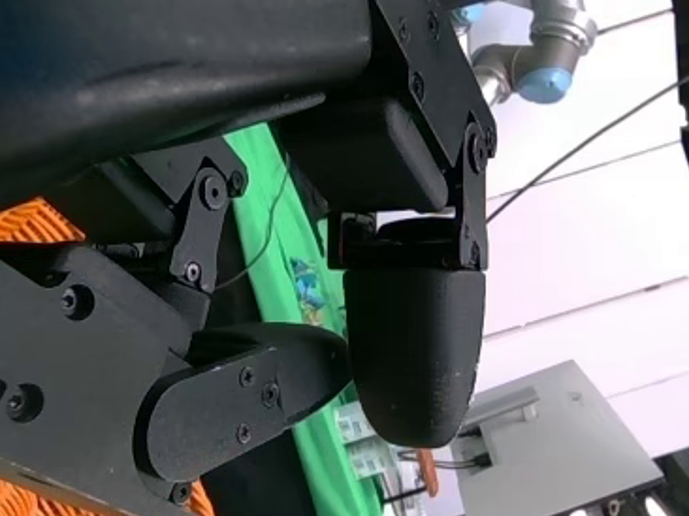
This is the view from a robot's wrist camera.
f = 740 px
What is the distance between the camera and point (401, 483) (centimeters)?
112.5cm.
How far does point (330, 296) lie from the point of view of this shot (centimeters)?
111.6cm.
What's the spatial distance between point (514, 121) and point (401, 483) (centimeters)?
113.6cm.
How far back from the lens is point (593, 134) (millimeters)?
1957mm.
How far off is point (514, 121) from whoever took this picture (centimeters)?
193.8cm.
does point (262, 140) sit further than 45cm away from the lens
Yep.
